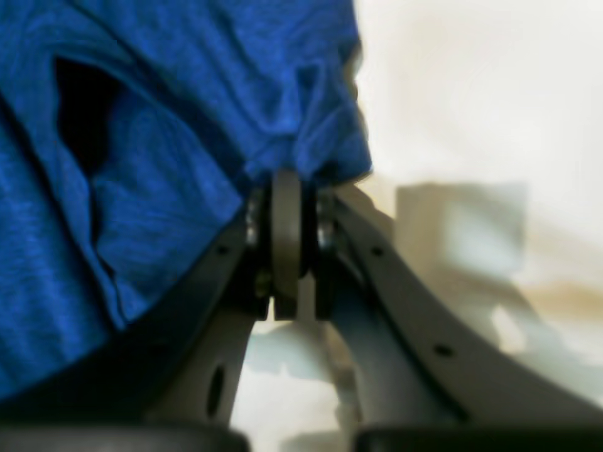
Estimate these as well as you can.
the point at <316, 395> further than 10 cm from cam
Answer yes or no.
Yes
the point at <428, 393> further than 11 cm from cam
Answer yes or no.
No
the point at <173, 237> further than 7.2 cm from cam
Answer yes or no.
Yes
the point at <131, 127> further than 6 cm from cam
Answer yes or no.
Yes
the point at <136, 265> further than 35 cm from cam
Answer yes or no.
No
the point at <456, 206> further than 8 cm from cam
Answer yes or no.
Yes
